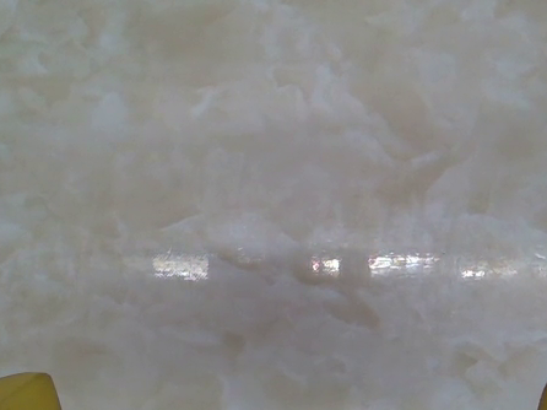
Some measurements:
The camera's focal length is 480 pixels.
Q: Distance between point column 156, row 243 and point column 174, row 255 please
Measure in centimetres. Round it. Number only.
A: 1
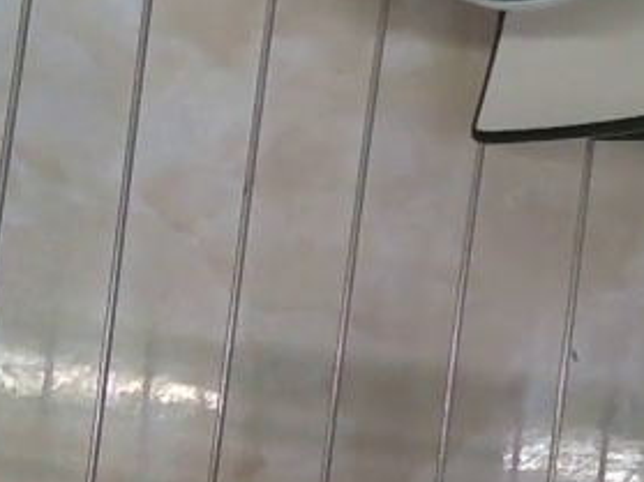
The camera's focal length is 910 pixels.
Q: Distance between point column 386, row 337 and point column 608, row 190 please
Measure in centimetres. Round it. Number only.
A: 8
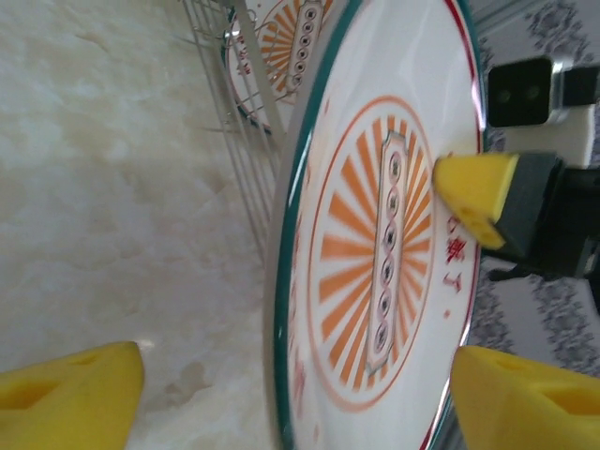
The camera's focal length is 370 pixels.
Q: Distance between point column 298, row 70 and point column 397, row 43 please
Measure in centimetres. Round it. Number only.
A: 31
